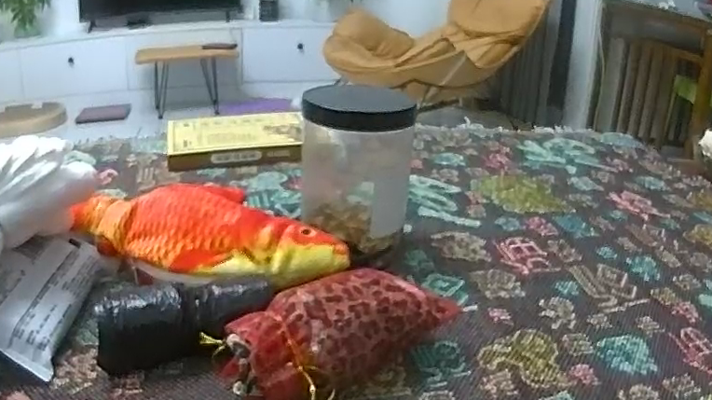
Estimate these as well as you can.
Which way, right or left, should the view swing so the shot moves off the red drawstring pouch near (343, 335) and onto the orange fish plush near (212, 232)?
left
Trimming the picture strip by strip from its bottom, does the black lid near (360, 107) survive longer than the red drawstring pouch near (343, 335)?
yes
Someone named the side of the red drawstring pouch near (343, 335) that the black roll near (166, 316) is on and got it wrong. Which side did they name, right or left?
right
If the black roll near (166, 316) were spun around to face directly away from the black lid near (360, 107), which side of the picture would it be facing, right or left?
left
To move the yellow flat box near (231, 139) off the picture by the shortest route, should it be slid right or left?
left
